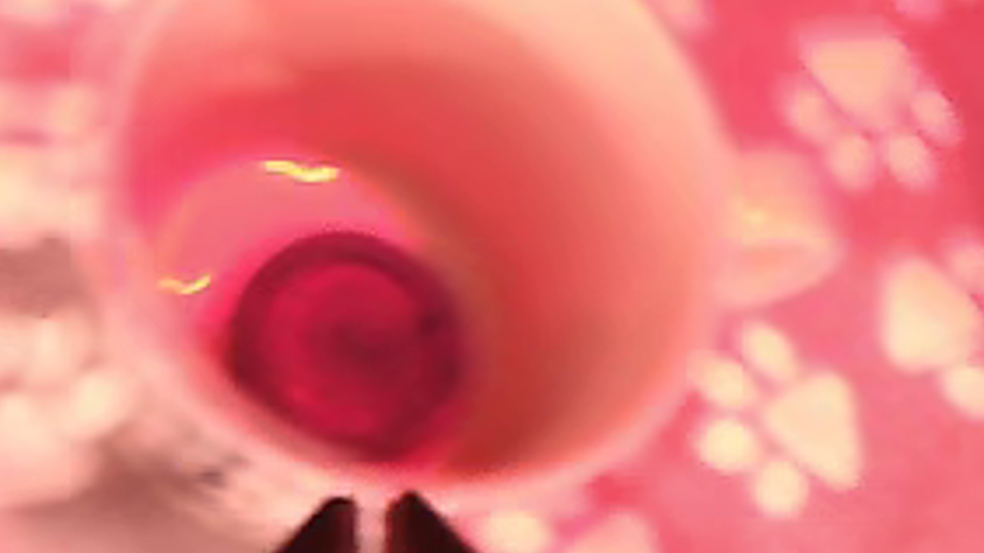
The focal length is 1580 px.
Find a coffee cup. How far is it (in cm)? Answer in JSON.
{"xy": [579, 92], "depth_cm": 22.4}
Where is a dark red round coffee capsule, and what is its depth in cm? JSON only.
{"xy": [351, 341], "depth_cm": 26.7}
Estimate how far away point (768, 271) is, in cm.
28.9
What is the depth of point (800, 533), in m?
0.273
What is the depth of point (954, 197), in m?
0.302
